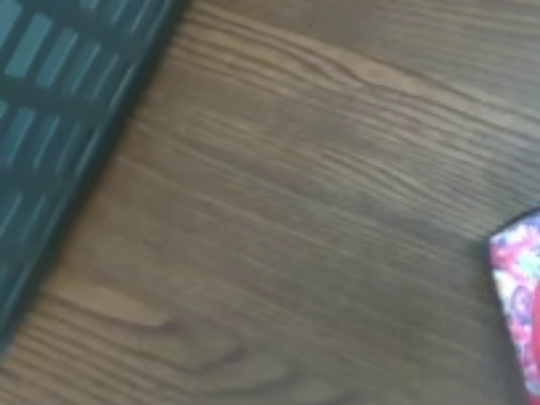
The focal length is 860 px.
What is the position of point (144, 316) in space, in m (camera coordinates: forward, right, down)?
(0.473, -0.064, 0.059)

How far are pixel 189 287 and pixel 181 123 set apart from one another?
0.09 meters

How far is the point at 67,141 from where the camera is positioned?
410 millimetres

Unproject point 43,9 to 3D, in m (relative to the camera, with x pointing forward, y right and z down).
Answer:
(0.336, -0.084, -0.074)

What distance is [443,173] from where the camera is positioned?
0.43 metres

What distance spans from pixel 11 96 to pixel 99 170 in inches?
5.40

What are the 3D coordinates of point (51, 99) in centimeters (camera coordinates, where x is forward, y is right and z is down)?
(37.6, -9.0, -4.4)

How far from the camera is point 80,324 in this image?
19.03 inches

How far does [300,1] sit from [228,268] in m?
0.15

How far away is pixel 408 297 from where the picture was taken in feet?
1.42

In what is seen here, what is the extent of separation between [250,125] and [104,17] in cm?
11.0

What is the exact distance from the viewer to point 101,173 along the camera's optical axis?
1.592 feet

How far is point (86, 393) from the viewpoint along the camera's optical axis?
47.9cm

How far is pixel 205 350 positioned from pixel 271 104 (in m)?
0.13

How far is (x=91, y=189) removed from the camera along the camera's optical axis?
19.13 inches

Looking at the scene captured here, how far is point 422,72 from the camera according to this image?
0.44 meters

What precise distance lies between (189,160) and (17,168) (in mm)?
111

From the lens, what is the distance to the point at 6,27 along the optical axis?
32.2 cm
